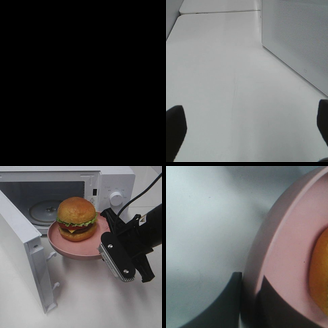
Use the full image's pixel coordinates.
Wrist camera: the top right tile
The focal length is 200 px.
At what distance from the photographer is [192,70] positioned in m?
0.537

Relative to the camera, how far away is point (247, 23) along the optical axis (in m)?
0.678

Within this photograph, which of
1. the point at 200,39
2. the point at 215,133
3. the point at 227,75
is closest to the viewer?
the point at 215,133

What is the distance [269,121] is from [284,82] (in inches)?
4.62

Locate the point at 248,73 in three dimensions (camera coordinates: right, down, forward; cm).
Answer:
(0.3, -2.0, 51.9)

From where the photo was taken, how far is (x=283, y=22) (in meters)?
0.458

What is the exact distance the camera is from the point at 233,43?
608 mm

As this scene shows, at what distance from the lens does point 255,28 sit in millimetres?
653

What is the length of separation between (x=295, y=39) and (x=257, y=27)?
0.237 m

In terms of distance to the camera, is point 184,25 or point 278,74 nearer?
point 278,74

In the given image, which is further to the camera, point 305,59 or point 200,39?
point 200,39

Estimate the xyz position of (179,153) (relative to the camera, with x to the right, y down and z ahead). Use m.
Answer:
(-0.122, 0.131, 0.380)

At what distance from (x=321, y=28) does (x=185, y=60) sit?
36.4 cm

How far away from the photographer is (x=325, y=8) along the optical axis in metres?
0.339

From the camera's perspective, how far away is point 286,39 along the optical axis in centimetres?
48.0

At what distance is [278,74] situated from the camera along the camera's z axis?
20.05 inches

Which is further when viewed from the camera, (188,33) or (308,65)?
(188,33)

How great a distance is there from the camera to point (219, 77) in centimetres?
51.3

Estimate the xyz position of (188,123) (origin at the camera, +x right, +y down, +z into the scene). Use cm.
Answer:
(-11.8, 8.7, 42.3)

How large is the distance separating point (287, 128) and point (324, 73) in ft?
0.458

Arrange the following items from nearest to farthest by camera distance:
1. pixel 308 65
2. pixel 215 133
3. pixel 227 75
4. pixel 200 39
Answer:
1. pixel 215 133
2. pixel 308 65
3. pixel 227 75
4. pixel 200 39

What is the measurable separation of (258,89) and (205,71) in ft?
0.495

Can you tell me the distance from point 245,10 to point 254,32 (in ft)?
0.459
